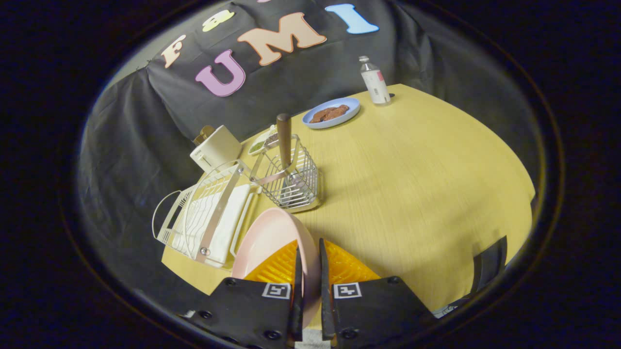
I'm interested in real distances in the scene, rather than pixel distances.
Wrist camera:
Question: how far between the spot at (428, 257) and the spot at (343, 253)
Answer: approximately 0.103m

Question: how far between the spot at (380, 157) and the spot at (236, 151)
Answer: approximately 0.580m

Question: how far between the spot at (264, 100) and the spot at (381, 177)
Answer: approximately 0.771m

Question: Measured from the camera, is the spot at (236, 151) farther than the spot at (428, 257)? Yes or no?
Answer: yes

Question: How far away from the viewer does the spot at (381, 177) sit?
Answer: approximately 0.228m

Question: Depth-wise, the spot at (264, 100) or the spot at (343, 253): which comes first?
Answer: the spot at (343, 253)

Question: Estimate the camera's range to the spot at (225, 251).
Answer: approximately 0.238m

